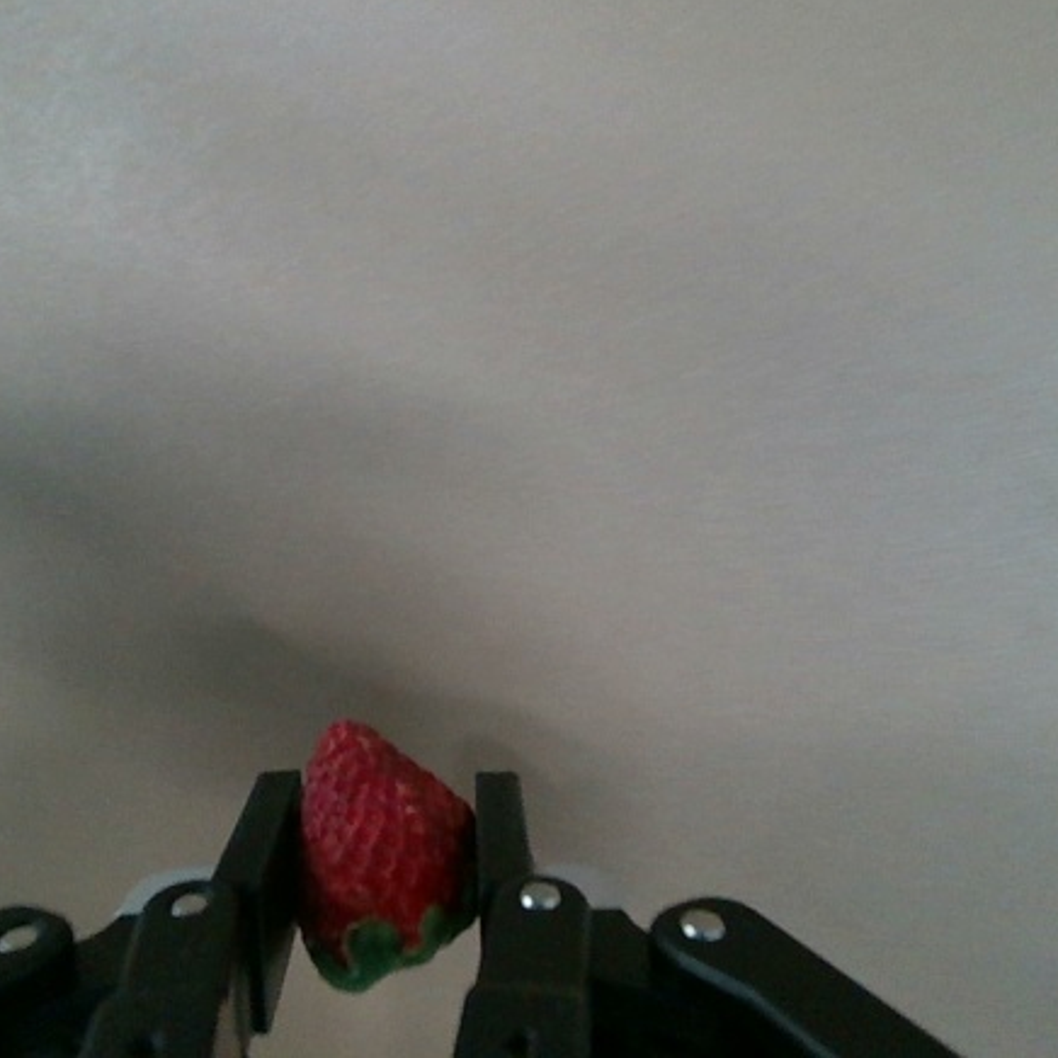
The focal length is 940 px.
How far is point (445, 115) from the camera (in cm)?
19.6
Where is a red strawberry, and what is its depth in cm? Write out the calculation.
Location: (387, 833)
Edge pixels: (388, 741), (388, 971)
Apparent span = 971 - 741 = 230 px
True span ≈ 3.2 cm
Distance from the camera = focal length × true span / apparent span = 940 × 3.2 / 230 = 13.1 cm
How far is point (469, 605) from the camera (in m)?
0.189
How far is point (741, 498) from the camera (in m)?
0.181
